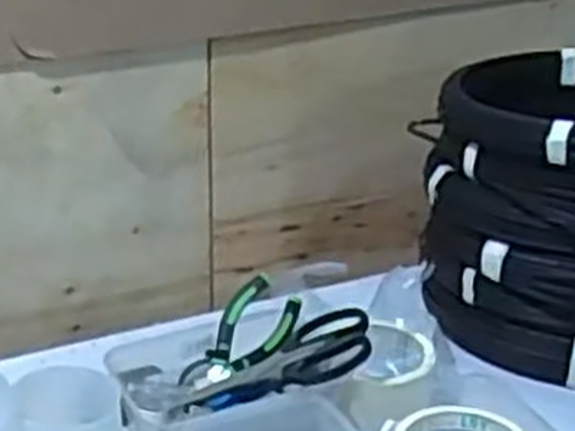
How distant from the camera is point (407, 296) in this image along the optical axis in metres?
0.92

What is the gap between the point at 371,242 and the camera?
1220mm

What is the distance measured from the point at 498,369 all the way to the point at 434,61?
399mm

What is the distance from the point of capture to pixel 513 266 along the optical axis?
905 mm

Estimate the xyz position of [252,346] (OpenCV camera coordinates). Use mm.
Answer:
(-29, 107, 857)

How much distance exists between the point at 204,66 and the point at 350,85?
17.4 cm

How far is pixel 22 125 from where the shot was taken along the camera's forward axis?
3.256ft

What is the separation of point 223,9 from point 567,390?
0.48 m

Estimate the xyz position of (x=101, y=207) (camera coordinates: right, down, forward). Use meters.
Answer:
(-0.192, -0.008, 1.074)

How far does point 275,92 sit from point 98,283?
0.903 feet

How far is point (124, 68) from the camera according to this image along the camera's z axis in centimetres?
102.7

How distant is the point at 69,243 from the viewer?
107.3 cm

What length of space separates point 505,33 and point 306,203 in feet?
0.93

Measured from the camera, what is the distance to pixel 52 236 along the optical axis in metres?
1.06

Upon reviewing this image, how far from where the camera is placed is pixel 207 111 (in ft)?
3.58

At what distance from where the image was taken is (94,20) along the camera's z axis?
98.9 centimetres

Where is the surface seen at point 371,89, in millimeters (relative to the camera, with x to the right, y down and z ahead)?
(89, -136, 1167)
